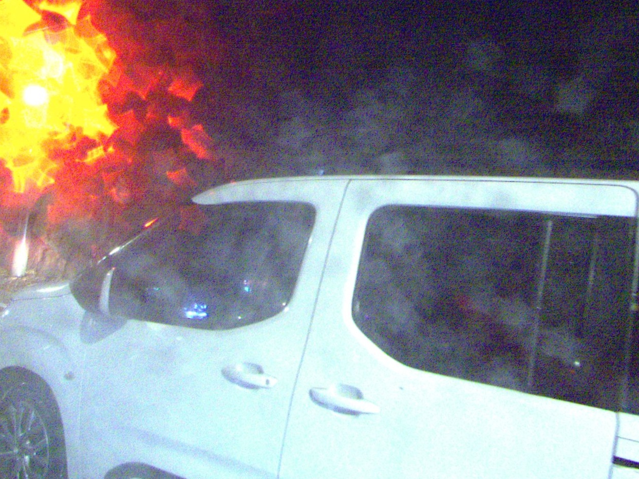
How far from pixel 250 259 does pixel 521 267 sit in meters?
0.98

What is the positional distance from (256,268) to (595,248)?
47.5 inches

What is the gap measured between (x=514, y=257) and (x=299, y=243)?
765 mm

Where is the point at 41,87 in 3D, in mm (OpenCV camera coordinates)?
(-4688, -2468, 8543)

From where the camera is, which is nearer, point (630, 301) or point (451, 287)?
point (630, 301)

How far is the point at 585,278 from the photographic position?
1.39m

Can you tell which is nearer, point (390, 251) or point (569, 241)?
point (569, 241)

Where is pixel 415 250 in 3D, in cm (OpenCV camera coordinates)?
(32, 4, 167)

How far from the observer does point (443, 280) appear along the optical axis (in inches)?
62.1

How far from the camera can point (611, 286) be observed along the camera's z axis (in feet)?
4.43

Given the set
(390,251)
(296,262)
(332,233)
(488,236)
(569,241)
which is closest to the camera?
(569,241)

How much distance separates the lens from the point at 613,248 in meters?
1.37

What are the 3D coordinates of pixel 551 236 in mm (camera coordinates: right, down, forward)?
(681, -8, 1487)

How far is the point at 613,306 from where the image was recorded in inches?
52.4

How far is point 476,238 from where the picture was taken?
158cm

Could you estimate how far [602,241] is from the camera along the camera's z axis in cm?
141

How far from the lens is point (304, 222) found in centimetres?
190

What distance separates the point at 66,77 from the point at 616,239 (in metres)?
9.07

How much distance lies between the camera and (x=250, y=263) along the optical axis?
1.98m

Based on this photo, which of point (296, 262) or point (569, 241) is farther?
point (296, 262)

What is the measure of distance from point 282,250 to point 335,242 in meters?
0.29

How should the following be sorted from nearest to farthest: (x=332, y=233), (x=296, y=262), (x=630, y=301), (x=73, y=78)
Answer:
(x=630, y=301), (x=332, y=233), (x=296, y=262), (x=73, y=78)

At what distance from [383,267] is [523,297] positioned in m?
0.44
